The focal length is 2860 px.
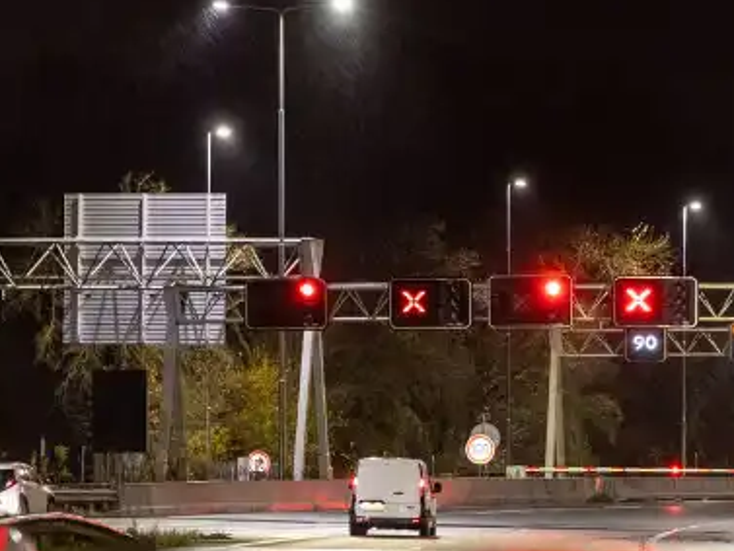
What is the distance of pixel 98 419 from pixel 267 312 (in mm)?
18381

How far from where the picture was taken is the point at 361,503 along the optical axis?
6277cm

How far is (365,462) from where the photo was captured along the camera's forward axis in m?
64.5

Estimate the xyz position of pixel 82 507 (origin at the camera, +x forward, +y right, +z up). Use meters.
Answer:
(75.20, -7.38, -6.05)

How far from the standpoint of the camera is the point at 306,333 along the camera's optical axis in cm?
7996

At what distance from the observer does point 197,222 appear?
7188 cm

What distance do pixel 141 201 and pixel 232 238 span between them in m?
2.73

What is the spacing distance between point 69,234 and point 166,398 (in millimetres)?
5679

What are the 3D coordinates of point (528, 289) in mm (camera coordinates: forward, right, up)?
(70231, 3971, -333)

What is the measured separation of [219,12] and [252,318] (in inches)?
323

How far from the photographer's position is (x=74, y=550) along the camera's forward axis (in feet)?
154

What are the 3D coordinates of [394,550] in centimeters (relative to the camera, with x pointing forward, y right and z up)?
(5330, 51, -512)

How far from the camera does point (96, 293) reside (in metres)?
74.4

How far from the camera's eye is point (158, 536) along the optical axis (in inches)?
2115

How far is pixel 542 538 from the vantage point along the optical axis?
6199 cm

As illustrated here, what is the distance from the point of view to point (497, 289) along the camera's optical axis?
70857 millimetres
